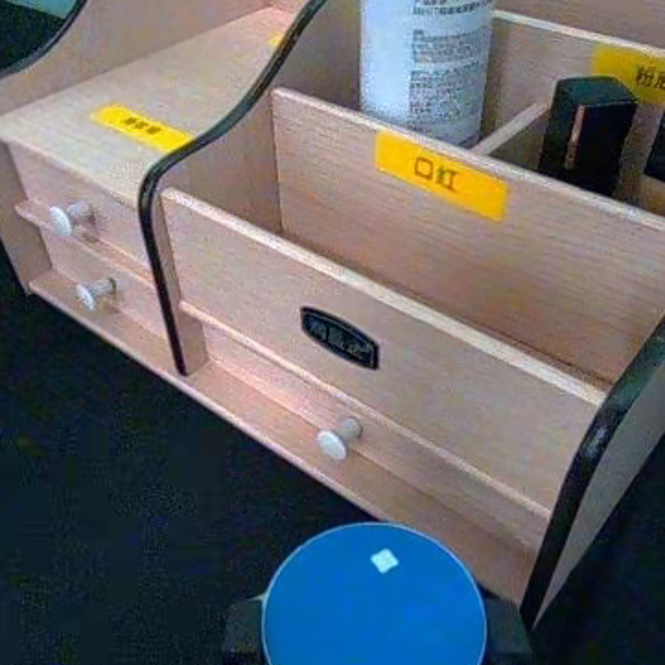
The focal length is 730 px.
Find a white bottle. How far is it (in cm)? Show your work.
Location: (431, 34)
Edge pixels: (360, 50), (489, 50)
Size in the image = 489 - 360 = 129 px
Real size ≈ 4.3 cm
Distance = focal length · real size / size in the image = 730 · 4.3 / 129 = 24.3 cm
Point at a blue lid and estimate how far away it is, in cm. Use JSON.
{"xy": [376, 625], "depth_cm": 14.9}
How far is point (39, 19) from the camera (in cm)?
61.3
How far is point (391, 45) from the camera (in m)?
0.234
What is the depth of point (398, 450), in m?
0.246
